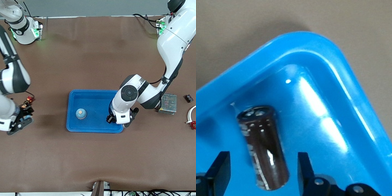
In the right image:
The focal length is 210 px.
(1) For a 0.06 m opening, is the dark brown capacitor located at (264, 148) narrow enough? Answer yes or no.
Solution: Yes.
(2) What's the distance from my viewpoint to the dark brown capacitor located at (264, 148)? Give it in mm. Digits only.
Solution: 152
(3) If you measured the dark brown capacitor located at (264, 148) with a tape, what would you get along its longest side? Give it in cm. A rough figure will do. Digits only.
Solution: 7
